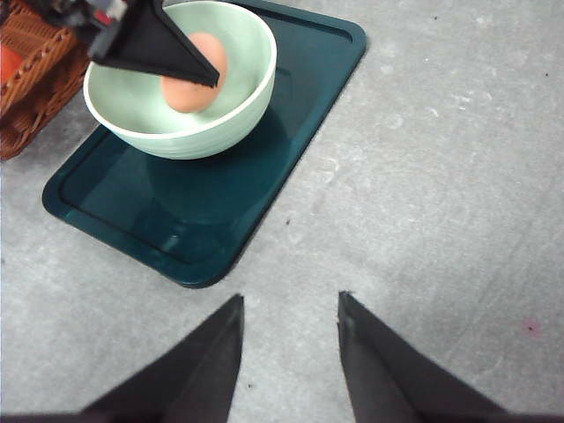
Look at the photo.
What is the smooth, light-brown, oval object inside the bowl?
An egg
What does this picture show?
A black gripper reaches into a pale green bowl holding a brown egg, on a dark tray beside a woven basket on a grey surface.
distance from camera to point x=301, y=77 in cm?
Around 33.7cm
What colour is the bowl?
Pale green
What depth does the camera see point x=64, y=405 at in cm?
Around 23.3cm
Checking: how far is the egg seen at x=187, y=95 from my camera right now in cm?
Around 28.0cm
